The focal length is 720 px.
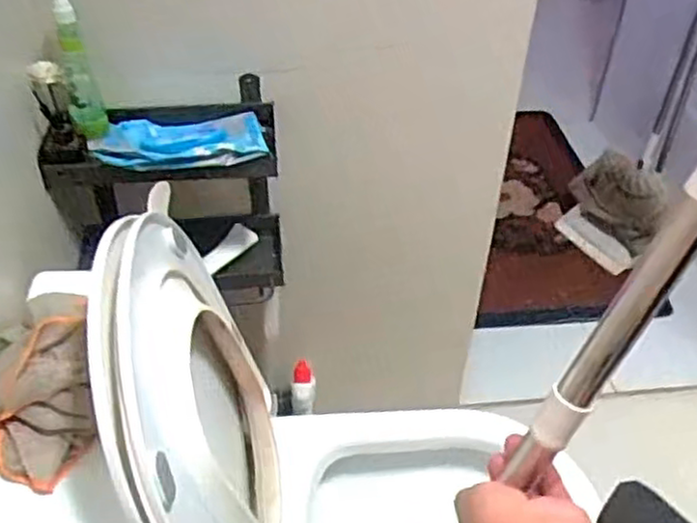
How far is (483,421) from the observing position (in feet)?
3.341

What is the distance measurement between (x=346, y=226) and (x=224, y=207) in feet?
1.486

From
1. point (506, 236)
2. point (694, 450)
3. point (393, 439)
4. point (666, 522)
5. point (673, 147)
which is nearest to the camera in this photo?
point (666, 522)

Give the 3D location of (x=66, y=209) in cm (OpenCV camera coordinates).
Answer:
(-38.0, -7.0, 96.5)

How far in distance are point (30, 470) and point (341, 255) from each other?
104.2cm

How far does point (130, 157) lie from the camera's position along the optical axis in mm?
875

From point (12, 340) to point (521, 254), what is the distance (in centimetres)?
143.0

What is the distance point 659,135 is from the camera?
1.679m

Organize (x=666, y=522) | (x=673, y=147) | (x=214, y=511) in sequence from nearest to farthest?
(x=666, y=522) → (x=214, y=511) → (x=673, y=147)

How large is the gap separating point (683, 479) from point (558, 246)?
2.221 ft

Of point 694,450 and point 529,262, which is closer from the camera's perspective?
point 694,450

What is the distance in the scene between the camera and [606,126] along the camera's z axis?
2207 mm

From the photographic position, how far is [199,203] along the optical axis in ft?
3.692

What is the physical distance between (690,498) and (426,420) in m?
0.697

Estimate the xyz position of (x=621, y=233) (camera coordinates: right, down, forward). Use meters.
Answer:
(0.706, -0.071, 1.855)

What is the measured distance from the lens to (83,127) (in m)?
0.898

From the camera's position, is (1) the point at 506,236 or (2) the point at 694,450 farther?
(1) the point at 506,236

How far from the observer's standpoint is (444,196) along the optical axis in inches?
63.81

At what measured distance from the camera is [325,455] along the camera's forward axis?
3.152 ft

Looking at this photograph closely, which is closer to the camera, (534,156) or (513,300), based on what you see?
(513,300)

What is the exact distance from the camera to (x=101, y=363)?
0.586 meters

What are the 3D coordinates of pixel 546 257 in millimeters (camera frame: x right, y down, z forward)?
(518, -11, 1871)

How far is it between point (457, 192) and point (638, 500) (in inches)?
49.75
